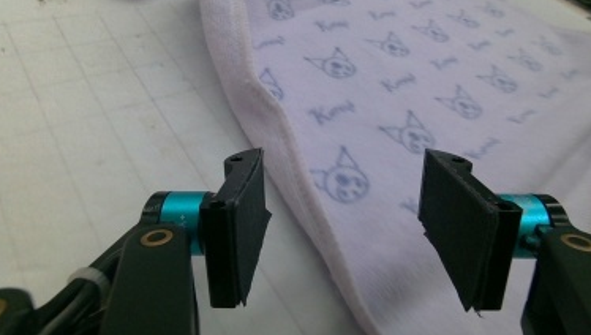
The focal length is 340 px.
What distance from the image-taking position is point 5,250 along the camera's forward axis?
0.11m

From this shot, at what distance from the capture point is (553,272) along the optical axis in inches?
2.34

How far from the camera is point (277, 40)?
205mm

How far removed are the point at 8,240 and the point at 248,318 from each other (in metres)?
0.08

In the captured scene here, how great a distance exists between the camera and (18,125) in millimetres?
132

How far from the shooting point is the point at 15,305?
5.5cm

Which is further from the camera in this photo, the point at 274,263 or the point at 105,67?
the point at 105,67

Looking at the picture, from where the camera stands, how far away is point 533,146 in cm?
19.4

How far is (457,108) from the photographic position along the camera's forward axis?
0.20 m

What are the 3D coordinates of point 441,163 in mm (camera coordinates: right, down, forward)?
(39, -1, 89)

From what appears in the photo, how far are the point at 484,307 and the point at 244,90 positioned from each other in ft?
0.35

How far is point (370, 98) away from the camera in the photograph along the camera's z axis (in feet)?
0.62

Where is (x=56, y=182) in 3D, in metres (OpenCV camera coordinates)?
(-0.083, 0.005, 0.122)

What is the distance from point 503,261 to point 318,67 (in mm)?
153

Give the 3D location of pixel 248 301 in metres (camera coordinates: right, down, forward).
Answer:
(-0.015, 0.043, 0.112)

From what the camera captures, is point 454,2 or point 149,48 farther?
point 454,2

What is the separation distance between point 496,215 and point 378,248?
70 mm

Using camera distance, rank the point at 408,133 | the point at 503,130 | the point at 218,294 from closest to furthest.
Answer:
the point at 218,294, the point at 408,133, the point at 503,130

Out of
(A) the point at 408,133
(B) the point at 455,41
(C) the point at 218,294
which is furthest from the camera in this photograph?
(B) the point at 455,41

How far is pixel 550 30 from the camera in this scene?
322 mm

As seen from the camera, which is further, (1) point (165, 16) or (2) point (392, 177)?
(1) point (165, 16)

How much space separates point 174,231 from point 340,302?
71 millimetres

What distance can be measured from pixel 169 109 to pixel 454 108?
0.526 feet
